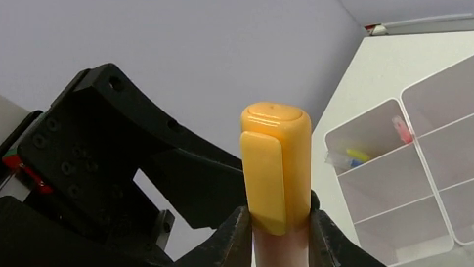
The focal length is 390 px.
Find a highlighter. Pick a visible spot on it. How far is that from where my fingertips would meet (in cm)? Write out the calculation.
Where the fingertips would meet: pixel (280, 217), depth ≈ 14.9 cm
Highlighter: pixel (276, 140), depth ≈ 11.7 cm
Forward = object depth - fingertip depth = 11.7 - 14.9 = -3.2 cm
Right of the fingertips ≈ -0.1 cm
Down from the fingertips ≈ -2.8 cm
Straight-line distance = √(forward² + right² + down²) = √((-3.2)² + (-0.1)² + (-2.8)²) = 4.3 cm
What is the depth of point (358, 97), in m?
0.640
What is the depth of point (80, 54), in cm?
47.9
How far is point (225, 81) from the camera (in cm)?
60.0
